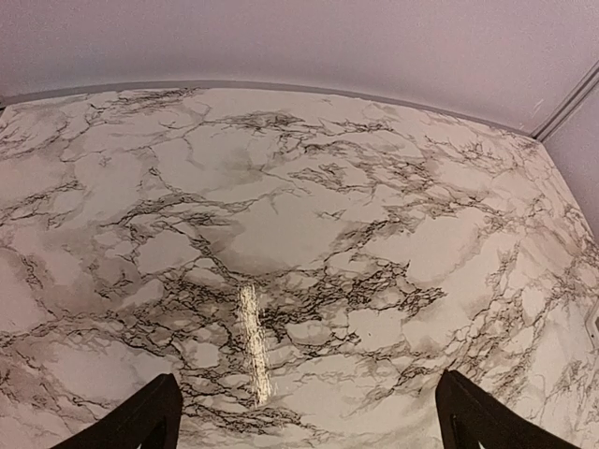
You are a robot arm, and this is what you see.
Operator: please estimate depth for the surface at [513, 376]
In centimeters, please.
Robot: Looks like 29.3 cm.
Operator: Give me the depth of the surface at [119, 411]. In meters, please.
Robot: It's 0.065 m away.
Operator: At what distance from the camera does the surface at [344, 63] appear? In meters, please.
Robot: 0.449 m from the camera.
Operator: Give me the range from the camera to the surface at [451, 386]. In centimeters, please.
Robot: That's 8.3 cm.
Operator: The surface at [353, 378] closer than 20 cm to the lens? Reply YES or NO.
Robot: NO
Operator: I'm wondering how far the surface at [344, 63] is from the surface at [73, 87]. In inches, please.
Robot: ~16.5 in
